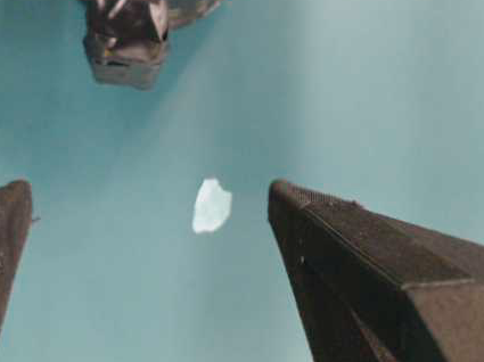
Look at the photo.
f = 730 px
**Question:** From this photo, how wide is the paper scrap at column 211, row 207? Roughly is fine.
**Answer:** 13 mm

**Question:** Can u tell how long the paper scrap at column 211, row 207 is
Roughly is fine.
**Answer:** 19 mm

